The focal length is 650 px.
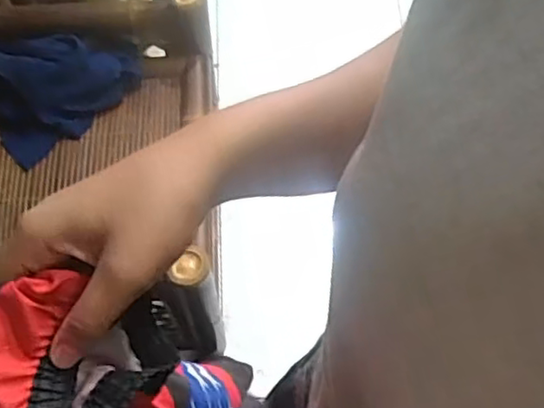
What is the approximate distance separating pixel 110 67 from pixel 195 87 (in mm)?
178

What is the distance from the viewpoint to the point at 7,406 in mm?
272

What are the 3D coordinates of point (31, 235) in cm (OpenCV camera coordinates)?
(-10.5, 1.4, 28.1)

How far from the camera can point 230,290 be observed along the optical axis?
53.87 inches

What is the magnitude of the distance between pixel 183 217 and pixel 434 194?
11.6 centimetres

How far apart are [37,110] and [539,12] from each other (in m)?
1.102

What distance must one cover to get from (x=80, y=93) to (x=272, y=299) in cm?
51.8

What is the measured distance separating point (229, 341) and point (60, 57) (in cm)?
70.9

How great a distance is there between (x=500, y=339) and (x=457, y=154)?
6.1 centimetres

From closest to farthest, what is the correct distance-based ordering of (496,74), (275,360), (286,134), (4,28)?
(496,74), (286,134), (4,28), (275,360)

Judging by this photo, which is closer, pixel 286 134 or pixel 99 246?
pixel 99 246

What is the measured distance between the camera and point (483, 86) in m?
0.210

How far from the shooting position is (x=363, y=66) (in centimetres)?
36.2

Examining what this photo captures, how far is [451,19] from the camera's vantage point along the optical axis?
228 millimetres

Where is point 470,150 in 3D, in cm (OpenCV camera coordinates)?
(6.3, -1.7, 20.9)

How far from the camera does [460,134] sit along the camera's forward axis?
214mm

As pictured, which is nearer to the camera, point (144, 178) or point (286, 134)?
point (144, 178)

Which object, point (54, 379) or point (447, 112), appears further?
point (54, 379)

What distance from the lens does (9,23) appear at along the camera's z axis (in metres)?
1.159

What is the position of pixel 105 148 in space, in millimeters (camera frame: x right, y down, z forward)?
(-315, -105, 1227)

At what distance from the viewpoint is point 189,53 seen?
131.9 cm

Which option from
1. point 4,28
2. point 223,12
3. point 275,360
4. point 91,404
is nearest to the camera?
point 91,404

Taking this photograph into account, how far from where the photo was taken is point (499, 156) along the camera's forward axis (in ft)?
0.645
